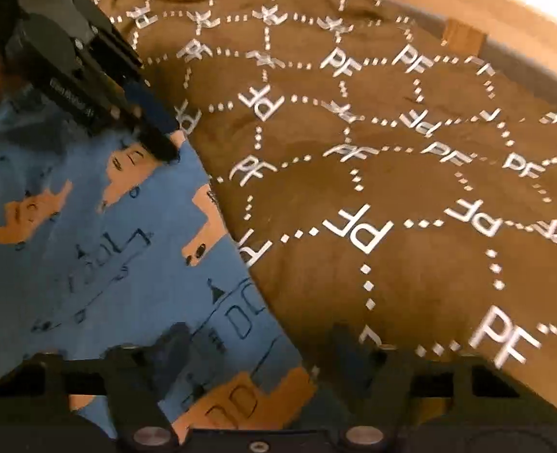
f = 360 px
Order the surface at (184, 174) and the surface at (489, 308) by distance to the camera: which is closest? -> The surface at (489, 308)
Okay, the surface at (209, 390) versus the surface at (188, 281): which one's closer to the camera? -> The surface at (209, 390)
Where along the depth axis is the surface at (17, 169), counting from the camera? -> ~260 mm
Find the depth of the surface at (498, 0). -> ~268 mm
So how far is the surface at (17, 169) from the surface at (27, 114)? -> ~58 mm
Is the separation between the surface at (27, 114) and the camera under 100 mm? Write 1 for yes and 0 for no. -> 0
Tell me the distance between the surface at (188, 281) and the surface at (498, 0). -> ~394 mm
